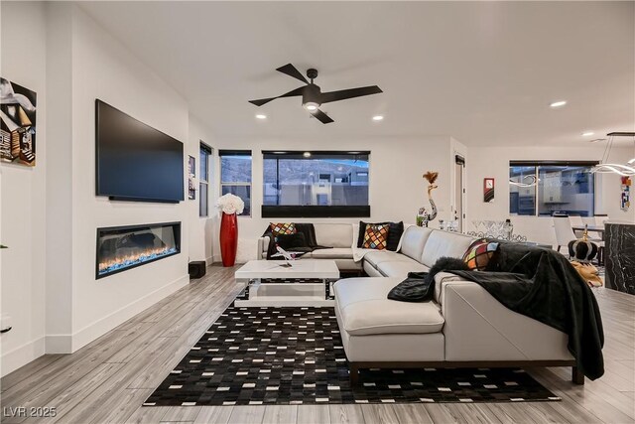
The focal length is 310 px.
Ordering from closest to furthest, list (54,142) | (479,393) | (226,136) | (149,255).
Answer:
(479,393) < (54,142) < (149,255) < (226,136)

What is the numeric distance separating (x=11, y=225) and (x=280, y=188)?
4632 mm

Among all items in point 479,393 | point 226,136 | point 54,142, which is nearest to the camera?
point 479,393

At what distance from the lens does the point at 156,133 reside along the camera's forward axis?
3.43 m

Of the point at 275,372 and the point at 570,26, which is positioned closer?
the point at 275,372

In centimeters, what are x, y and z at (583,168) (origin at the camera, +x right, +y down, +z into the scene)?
(669, -110, 766)

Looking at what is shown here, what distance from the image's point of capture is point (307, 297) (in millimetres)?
3586

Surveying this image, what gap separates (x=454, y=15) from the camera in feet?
7.96

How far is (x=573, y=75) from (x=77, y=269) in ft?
17.4

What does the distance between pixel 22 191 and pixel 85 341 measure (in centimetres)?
123

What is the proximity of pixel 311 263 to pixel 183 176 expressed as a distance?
2.10 meters

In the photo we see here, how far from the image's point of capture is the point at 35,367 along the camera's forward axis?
81.7 inches

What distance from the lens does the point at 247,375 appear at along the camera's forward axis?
2018 mm

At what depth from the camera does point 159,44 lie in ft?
9.45

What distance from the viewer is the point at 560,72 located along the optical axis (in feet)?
11.2

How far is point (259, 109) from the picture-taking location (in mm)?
4707

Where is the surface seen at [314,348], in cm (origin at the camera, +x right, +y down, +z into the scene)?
(-3, 108, 242)

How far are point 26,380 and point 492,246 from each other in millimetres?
3294

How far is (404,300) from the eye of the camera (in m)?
2.05

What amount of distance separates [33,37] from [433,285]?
3.33 meters

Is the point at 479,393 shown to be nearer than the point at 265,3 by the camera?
Yes

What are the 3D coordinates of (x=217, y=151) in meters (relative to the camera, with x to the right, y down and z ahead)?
(-2.06, -1.25, 6.30)

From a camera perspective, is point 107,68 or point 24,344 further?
point 107,68
